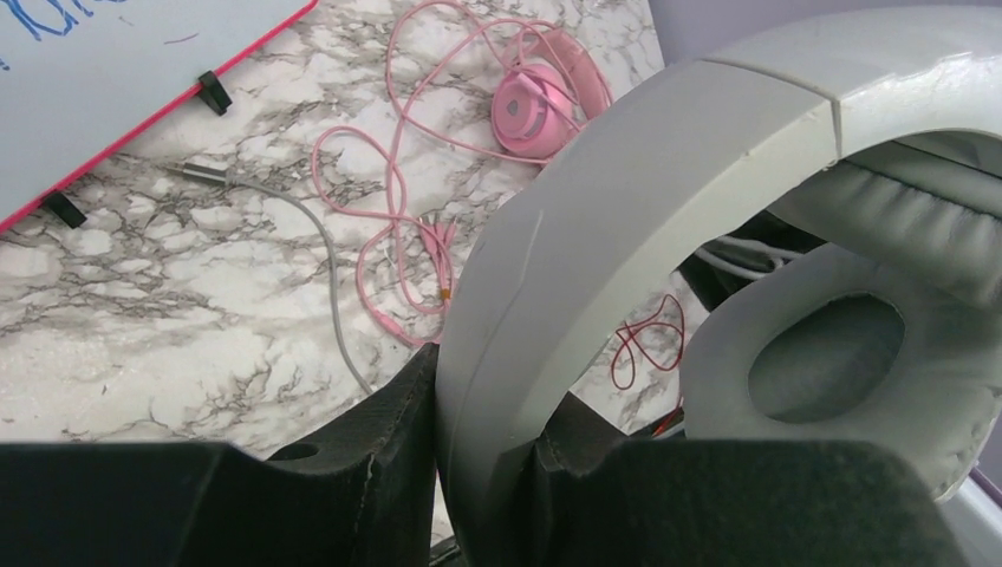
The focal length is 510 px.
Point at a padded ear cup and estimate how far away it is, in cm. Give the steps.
Position in the image: (533, 130)
Opposite edges: (532, 64), (532, 157)
Span in pixels = 157 - 64 = 93 px
Physical span ≈ 10.2 cm
Distance from the camera = focal length * physical span / span in pixels = 510 * 10.2 / 93 = 55.9 cm
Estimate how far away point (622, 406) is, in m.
0.704
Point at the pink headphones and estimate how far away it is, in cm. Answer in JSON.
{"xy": [540, 89], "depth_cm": 55.7}
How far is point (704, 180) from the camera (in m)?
0.070
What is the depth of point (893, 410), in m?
0.156
